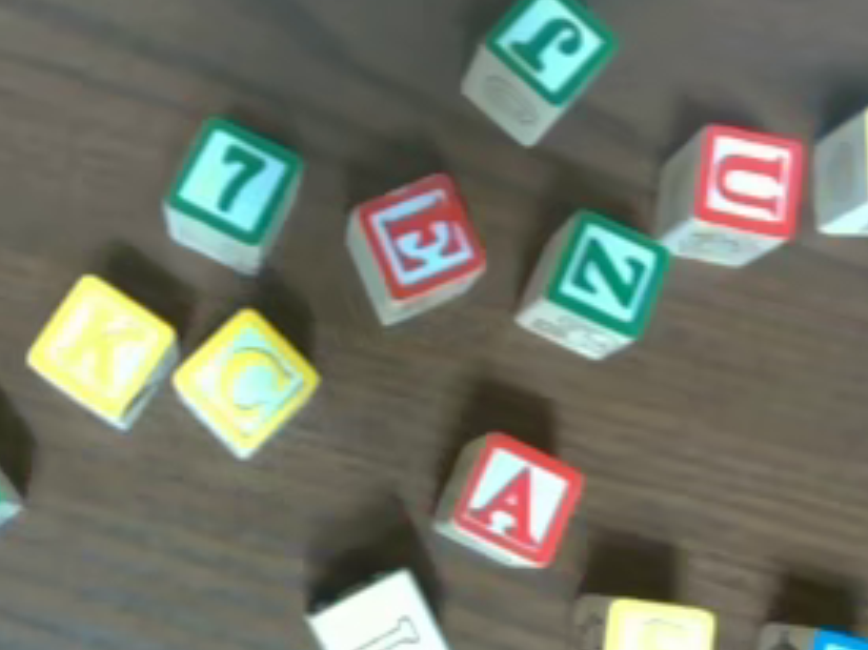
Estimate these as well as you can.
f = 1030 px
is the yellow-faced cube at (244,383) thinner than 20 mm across nope
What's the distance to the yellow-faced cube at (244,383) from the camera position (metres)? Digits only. 0.281
